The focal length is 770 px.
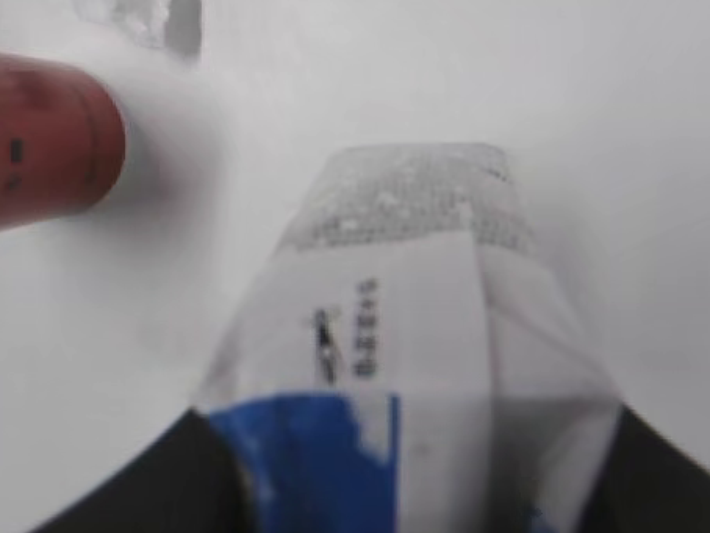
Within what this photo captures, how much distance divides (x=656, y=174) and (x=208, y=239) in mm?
165

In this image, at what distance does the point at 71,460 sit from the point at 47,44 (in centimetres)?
15.7

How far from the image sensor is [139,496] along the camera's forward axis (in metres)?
0.077

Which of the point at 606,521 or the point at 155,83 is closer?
the point at 606,521

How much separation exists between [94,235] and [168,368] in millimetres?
57

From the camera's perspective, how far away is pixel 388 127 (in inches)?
10.82

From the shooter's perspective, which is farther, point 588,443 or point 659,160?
point 659,160

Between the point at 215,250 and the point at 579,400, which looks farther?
the point at 215,250

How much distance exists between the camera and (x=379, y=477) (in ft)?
0.230

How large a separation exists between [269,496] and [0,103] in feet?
0.565

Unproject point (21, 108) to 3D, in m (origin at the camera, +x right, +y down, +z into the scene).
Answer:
(-0.092, -0.044, 0.219)

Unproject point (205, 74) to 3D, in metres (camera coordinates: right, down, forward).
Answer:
(-0.054, -0.070, 0.279)

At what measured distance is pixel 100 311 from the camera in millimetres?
301

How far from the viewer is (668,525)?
0.067 m

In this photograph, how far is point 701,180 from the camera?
0.869 ft

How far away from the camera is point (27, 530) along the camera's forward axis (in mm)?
320

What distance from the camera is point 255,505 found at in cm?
7.9

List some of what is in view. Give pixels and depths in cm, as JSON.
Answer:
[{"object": "milk", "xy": [401, 389], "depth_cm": 6.9}]
